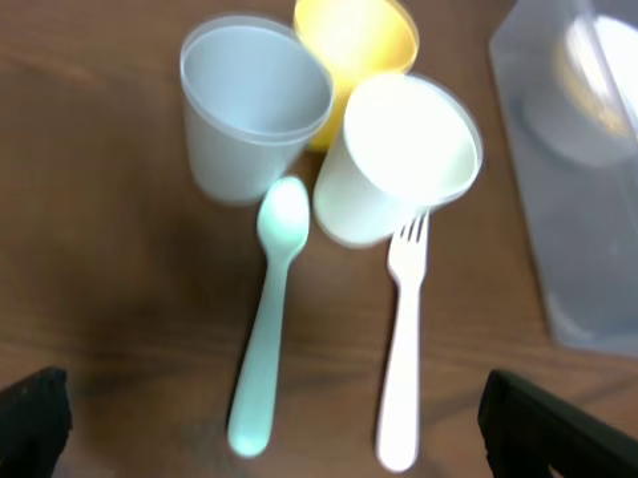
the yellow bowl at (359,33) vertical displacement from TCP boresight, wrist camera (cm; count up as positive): 6.9
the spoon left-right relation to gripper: right
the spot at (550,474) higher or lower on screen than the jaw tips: lower
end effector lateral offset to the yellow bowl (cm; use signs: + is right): 5.9
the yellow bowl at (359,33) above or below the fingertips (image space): above
